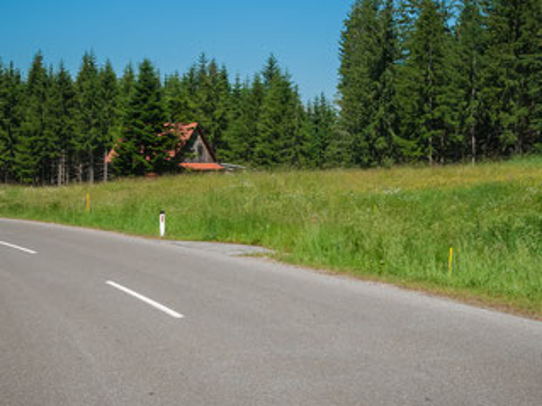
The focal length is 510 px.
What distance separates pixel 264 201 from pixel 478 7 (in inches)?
1587

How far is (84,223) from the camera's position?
22958 mm

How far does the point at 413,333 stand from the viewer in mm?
6217

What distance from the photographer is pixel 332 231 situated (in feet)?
45.5

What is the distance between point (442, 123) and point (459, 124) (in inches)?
123

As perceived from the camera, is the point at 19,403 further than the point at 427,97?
No

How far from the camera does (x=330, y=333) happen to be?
6.33 m

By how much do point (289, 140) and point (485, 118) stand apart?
95.5ft

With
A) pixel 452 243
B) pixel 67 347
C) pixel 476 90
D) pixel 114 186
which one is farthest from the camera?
pixel 476 90

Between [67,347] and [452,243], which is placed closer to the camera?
[67,347]

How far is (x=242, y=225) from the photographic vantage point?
688 inches

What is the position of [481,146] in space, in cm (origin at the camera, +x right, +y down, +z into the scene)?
(2043, -548, 4890)

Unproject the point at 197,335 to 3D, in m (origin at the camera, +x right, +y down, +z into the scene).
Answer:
(-0.88, 1.59, 6.35)

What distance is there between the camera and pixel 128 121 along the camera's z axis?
171 feet

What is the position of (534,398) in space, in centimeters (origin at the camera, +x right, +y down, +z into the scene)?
(218, 160, 433)

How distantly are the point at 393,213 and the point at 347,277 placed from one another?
6898 millimetres

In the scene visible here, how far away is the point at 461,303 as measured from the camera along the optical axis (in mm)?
7888

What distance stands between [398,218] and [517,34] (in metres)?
32.6

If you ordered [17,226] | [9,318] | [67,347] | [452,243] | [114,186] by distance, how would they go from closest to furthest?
[67,347], [9,318], [452,243], [17,226], [114,186]

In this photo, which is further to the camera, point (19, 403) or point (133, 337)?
point (133, 337)

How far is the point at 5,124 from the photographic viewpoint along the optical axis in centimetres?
6981

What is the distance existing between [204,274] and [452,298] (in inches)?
187

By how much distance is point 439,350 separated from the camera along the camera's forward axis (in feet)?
18.3
